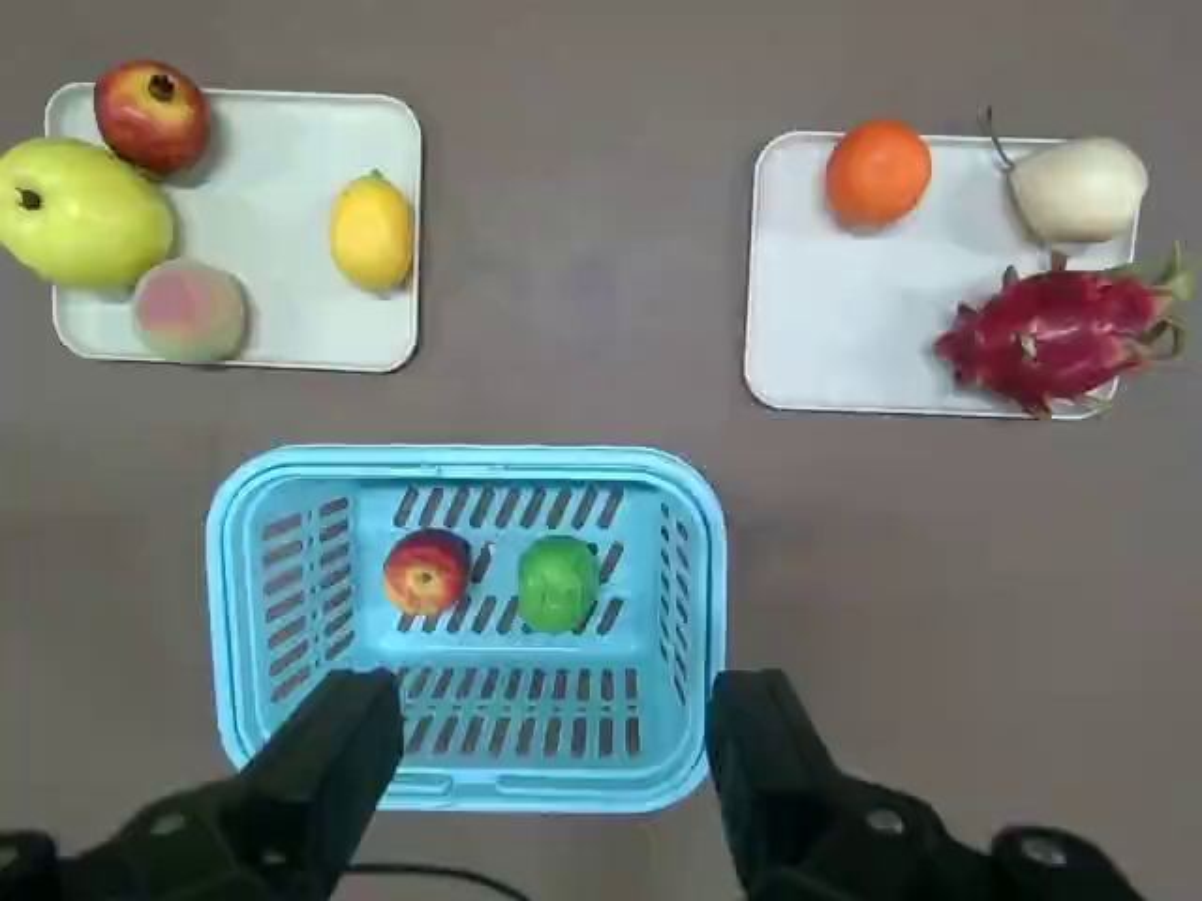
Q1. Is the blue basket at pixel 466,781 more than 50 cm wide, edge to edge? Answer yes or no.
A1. No.

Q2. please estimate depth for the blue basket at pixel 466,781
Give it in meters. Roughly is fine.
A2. I'd say 0.47 m.

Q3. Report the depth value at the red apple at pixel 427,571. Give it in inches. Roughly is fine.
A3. 22 in from the camera.

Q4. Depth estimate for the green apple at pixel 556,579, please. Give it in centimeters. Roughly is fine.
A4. 56 cm or so.

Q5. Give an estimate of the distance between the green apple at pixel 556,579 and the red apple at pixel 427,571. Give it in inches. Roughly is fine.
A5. About 4 in, straight-line.

